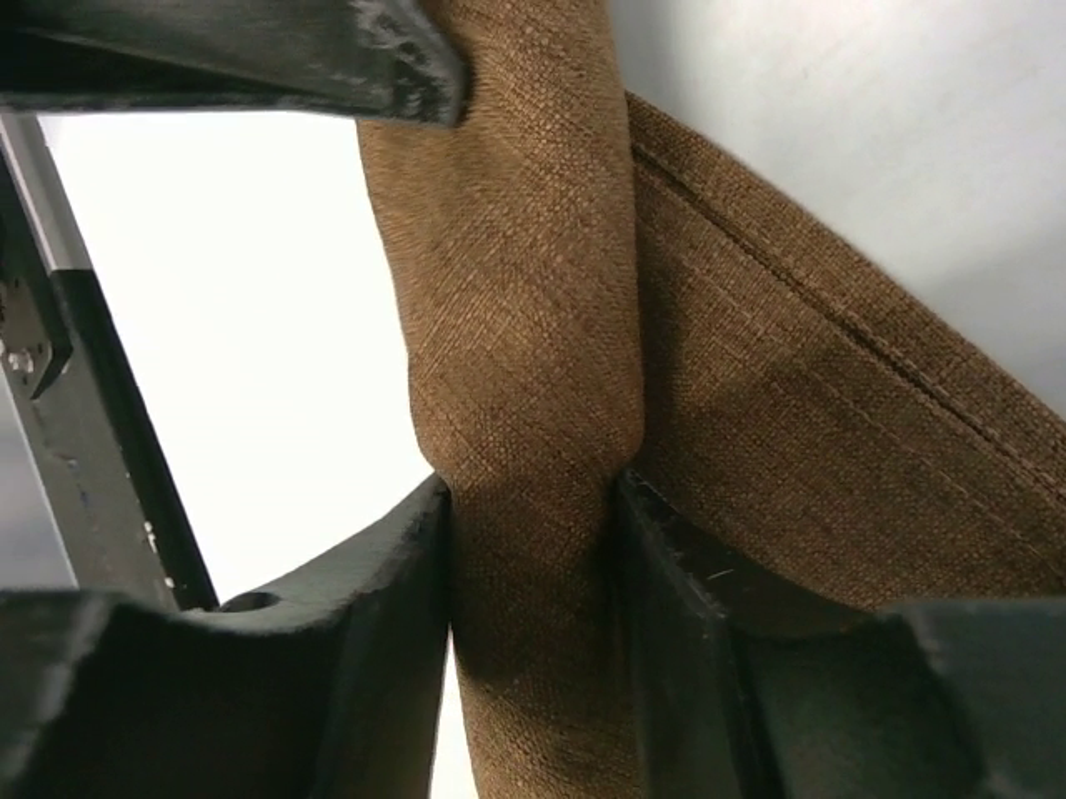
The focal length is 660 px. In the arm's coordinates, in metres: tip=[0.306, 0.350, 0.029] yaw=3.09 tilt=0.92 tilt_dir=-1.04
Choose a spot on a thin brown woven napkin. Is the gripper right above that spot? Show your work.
Thin brown woven napkin: at (830, 431)
Going straight down, the gripper lands at: (531, 479)
Gap right in the picture: about 0.058 m
Gap up in the picture: about 0.014 m
Picture right, in the arm's axes = (cos(yaw), sin(yaw)) = (cos(3.09), sin(3.09)) = (-0.999, 0.052)
Picture up, in the arm's axes = (-sin(yaw), cos(yaw)) = (-0.052, -0.999)
Move = gap right * picture right + gap up * picture up = 0.058 * (-0.999, 0.052) + 0.014 * (-0.052, -0.999) = (-0.059, -0.011) m
Goal = tip + move = (0.306, 0.350) + (-0.059, -0.011) = (0.247, 0.339) m
Distance to move = sqrt((-0.059)^2 + (-0.011)^2) = 0.060 m
Lined up (within 0.02 m)? 0.060 >= 0.02, so no
